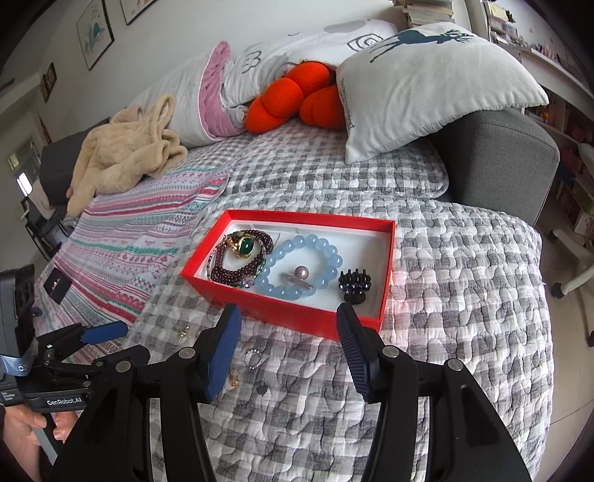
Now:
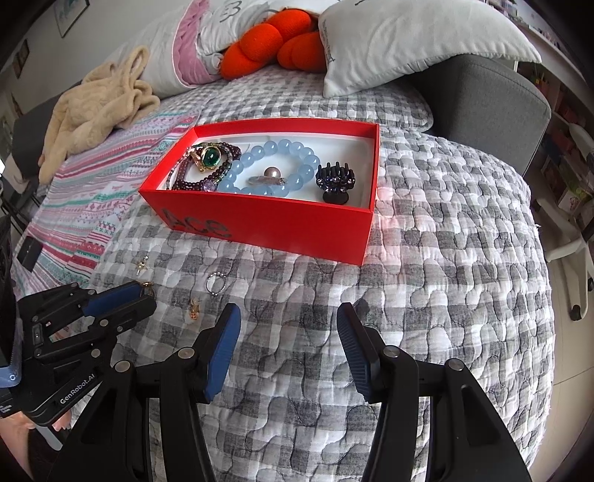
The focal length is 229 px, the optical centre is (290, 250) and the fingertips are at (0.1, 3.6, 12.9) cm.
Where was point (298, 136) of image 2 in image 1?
[323, 231]
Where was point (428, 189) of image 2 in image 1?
[439, 269]
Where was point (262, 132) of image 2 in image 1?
[291, 223]
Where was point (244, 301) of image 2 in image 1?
[277, 375]
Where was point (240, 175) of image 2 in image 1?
[273, 268]
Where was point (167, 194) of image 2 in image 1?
[209, 284]
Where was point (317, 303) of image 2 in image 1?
[336, 379]
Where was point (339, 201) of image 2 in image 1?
[357, 301]
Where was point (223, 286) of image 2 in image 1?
[259, 361]
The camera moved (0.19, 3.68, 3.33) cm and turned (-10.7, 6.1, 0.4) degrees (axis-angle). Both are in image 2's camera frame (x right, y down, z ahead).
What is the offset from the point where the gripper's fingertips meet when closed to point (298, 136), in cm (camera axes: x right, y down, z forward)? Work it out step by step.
Match in image 1: (323, 231)
Lens distortion: too large to triangulate
Depth: about 17.1 cm
Right of the camera: about 0.7 cm
Down from the camera: about -9.3 cm
From the fingertips = (right, down, depth) - fingertips = (0.7, -9.3, 17.1) - (0.1, 3.6, 12.9) = (0.6, -12.9, 4.2) cm
Would closing now pinch that exact spot? no
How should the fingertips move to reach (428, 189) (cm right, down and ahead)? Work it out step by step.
Match in image 1: (439, 269)
Lens distortion: too large to triangulate
Depth: about 17.8 cm
Right of the camera: about 12.8 cm
Down from the camera: about -5.6 cm
From the fingertips = (right, down, depth) - fingertips = (12.8, -5.6, 17.8) - (0.1, 3.6, 12.9) = (12.7, -9.2, 4.9) cm
Would closing now pinch that exact spot? no
